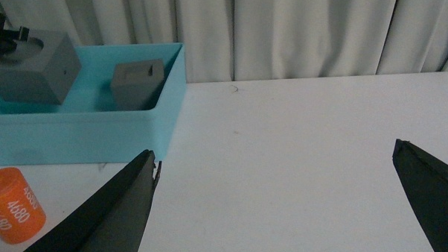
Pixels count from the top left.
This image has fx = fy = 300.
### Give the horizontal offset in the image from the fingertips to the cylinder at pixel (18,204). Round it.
left by 10 in

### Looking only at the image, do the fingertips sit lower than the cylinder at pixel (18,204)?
no

